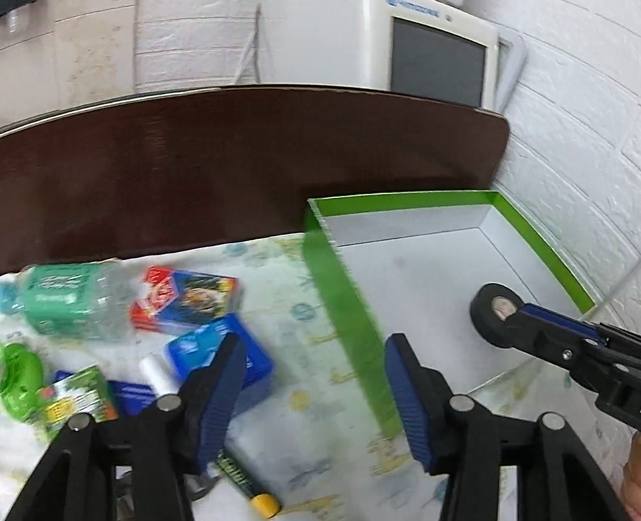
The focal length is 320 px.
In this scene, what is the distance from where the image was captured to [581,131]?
0.276m

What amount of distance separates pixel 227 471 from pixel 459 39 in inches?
18.73

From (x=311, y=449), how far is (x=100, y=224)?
0.252 metres

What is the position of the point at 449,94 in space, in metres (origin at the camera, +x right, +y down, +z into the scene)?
(0.156, -0.201, 0.331)

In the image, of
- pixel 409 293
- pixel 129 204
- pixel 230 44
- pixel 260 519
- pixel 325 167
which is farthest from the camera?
pixel 230 44

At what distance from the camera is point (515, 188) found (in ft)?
1.292

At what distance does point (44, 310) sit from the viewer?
0.183 meters

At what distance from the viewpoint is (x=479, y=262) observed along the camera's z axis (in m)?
0.385

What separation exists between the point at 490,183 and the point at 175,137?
40.4cm

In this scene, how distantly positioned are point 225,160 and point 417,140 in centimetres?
19.3

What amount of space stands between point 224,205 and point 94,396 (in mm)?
192

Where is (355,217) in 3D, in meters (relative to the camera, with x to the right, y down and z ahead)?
(0.036, -0.044, 0.329)

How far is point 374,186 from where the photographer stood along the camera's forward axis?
329 mm

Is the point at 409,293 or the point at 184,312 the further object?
the point at 409,293

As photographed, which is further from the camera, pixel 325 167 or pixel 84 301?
pixel 325 167

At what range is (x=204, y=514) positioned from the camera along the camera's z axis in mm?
156

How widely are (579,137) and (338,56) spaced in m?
0.311

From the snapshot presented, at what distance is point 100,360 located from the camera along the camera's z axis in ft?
0.705

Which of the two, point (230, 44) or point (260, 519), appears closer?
point (260, 519)

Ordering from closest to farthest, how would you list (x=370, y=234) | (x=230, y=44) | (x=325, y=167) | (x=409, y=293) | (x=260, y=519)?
1. (x=260, y=519)
2. (x=325, y=167)
3. (x=409, y=293)
4. (x=370, y=234)
5. (x=230, y=44)

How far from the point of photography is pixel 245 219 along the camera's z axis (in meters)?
0.296

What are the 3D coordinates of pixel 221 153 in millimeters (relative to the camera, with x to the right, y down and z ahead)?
(-79, -86, 240)

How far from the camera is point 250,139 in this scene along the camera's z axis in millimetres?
241
